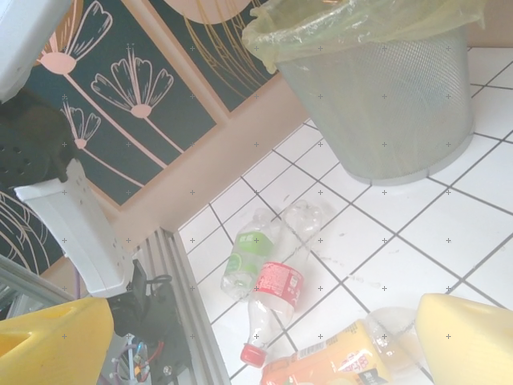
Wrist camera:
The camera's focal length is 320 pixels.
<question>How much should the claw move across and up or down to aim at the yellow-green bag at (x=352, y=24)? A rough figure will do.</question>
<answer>9 cm to the right, 9 cm up</answer>
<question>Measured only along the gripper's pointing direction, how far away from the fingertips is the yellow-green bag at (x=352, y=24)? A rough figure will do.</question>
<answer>28 cm</answer>
